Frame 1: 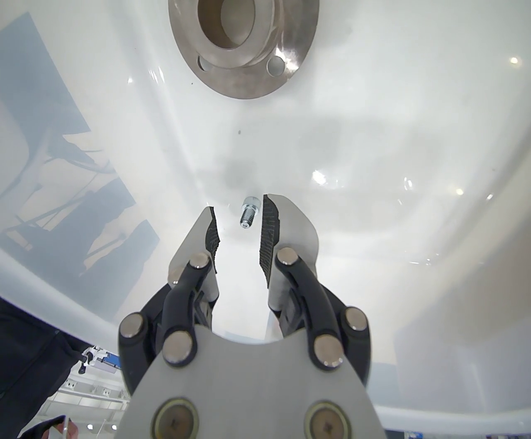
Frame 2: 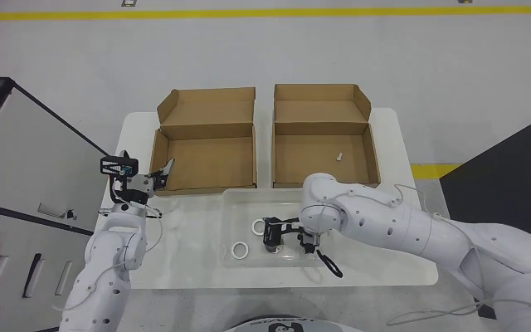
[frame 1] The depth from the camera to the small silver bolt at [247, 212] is 5.4 inches.
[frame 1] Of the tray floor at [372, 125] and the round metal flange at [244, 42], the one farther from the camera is the tray floor.
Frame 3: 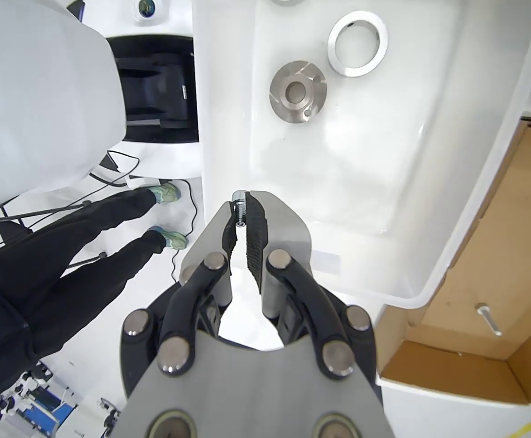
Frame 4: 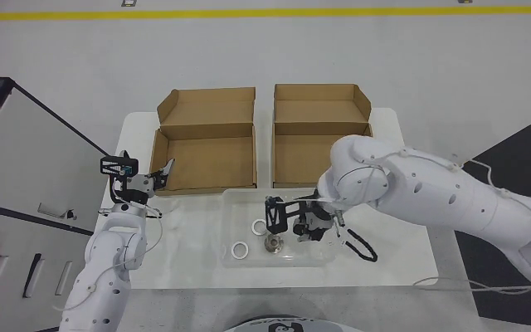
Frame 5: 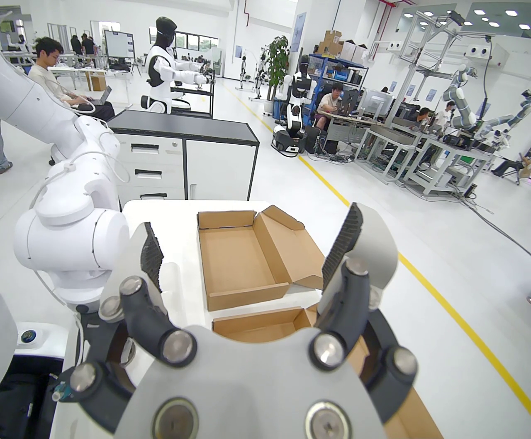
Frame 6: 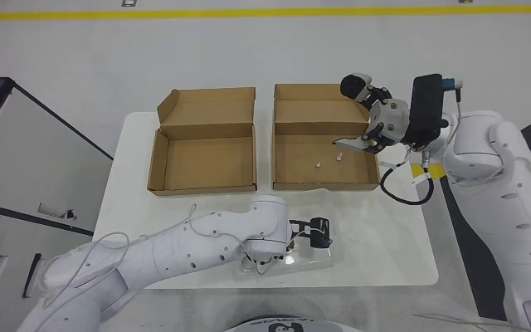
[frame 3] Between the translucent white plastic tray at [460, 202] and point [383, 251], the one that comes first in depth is the translucent white plastic tray at [460, 202].
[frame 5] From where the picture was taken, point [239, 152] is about 40.4 inches away.
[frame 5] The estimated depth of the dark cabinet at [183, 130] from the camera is 38.8 inches.
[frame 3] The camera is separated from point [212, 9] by 7.0 inches.
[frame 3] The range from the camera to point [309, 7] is 7.0 inches.
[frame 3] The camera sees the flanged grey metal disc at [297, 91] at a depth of 8.1 inches.
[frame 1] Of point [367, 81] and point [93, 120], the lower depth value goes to point [367, 81].
